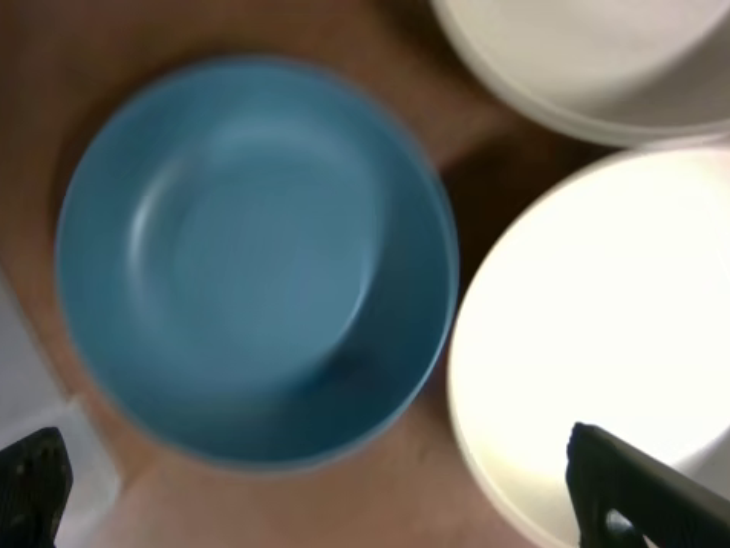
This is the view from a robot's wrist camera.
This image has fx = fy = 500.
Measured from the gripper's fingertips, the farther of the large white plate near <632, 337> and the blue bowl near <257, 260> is the large white plate.
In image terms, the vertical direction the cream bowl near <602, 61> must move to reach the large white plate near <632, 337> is down.
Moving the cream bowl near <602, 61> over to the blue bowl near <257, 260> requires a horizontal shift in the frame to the left.
